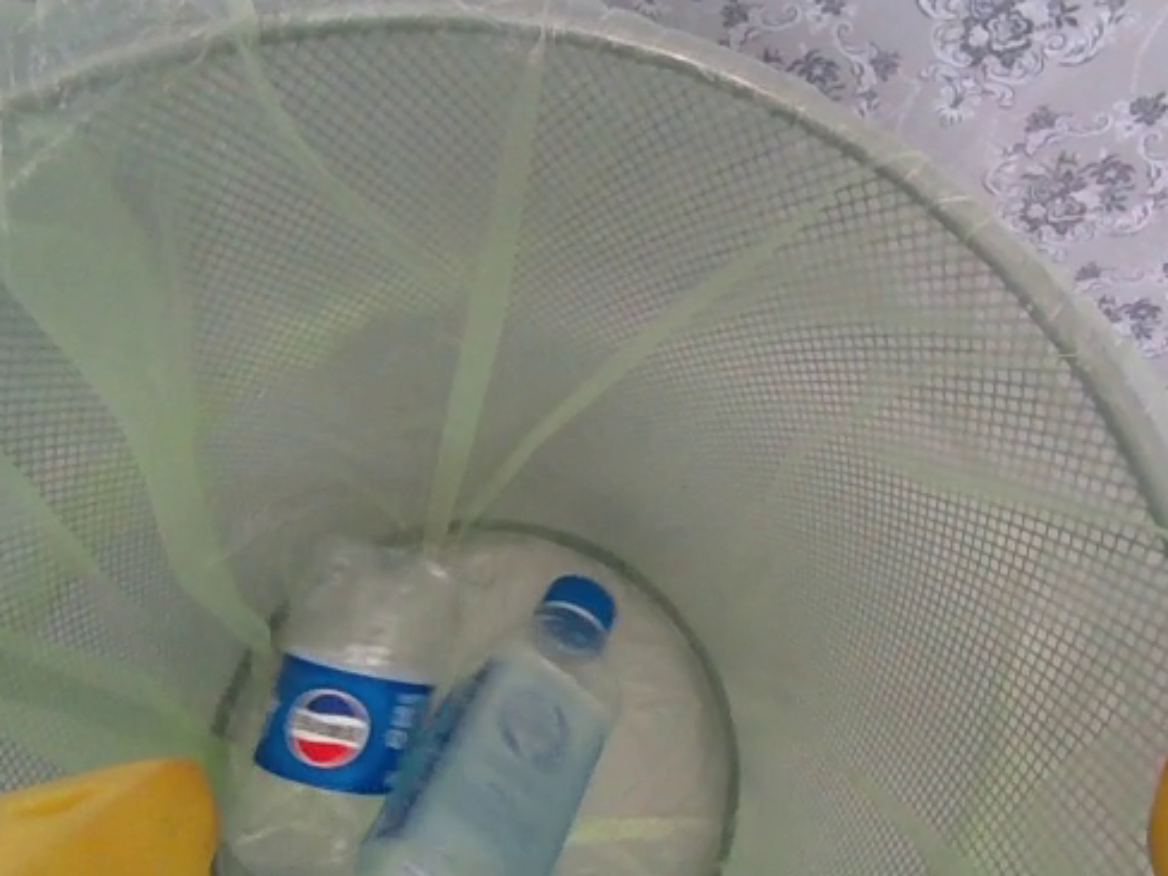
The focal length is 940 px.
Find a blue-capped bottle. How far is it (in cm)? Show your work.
Pixel: (369, 628)
Endpoints: (260, 742), (389, 787)
Apparent size = sqrt((389 - 260)**2 + (787 - 742)**2) = 137 px
Real size ~ 4.6 cm
Depth = focal length * real size / apparent size = 940 * 4.6 / 137 = 31.6 cm
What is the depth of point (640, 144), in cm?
21.2
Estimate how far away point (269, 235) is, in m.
0.215
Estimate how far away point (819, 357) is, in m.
0.234
